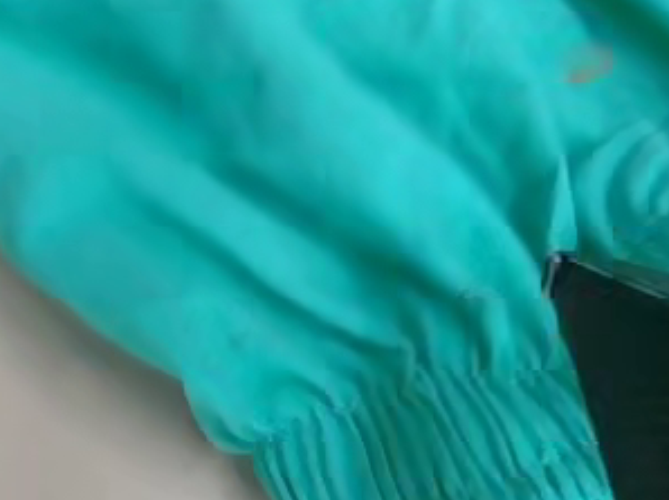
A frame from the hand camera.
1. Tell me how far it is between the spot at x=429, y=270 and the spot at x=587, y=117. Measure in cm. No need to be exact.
approximately 5 cm
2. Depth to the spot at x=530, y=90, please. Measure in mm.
approximately 171 mm
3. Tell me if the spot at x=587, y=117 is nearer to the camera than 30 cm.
yes
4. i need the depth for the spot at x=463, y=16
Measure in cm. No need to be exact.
approximately 17 cm
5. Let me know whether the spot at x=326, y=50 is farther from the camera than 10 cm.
yes
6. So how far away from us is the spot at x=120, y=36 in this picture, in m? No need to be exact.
approximately 0.17 m
